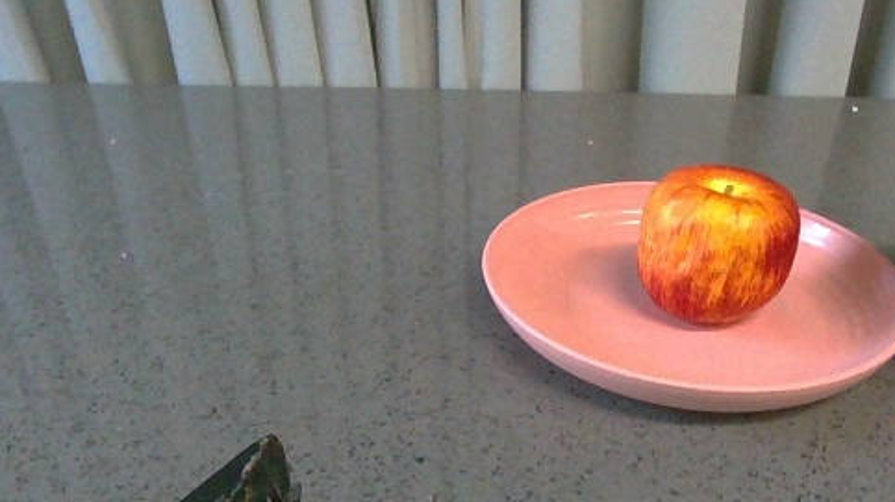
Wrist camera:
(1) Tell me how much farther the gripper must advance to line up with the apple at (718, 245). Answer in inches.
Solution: Roughly 8 inches.
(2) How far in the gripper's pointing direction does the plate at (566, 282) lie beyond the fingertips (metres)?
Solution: 0.24 metres along the approach axis.
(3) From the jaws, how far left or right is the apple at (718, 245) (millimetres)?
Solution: 72 millimetres to the right to line up with the apple at (718, 245).
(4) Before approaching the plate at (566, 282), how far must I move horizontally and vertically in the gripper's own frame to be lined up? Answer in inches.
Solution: To center the plate at (566, 282) on the tool axis, the gripper moves 1 inch to the right and 4 inches down.
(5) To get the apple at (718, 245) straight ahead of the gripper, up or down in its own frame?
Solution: For pointing at the apple at (718, 245), the required vertical shift in the gripper frame is down.
